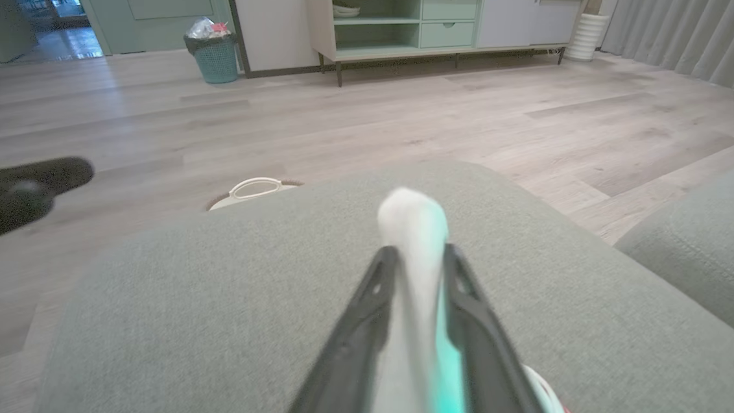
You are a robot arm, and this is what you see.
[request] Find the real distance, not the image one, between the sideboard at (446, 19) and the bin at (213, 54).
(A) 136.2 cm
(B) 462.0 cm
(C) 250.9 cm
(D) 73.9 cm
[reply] A
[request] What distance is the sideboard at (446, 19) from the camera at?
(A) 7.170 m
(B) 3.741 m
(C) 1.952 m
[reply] C
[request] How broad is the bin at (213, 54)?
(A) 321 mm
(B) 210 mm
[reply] B
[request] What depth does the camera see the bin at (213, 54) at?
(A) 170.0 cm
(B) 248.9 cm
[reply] A
